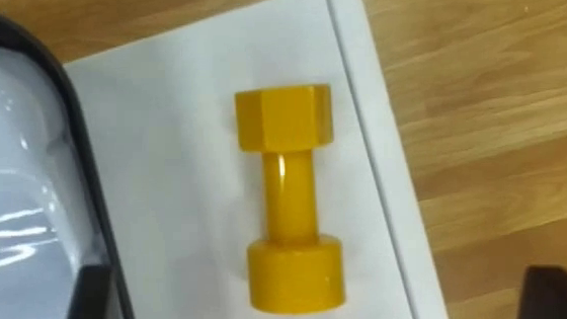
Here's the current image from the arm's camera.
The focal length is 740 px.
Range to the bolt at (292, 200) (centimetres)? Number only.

22.1

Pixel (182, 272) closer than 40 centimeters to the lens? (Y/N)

Y

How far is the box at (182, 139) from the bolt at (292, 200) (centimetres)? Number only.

3.9

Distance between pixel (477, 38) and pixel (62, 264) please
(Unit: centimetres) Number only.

23.7

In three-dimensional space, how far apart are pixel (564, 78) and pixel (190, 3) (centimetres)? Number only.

17.5

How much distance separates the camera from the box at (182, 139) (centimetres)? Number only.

22.8

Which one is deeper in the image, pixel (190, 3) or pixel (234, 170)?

pixel (190, 3)

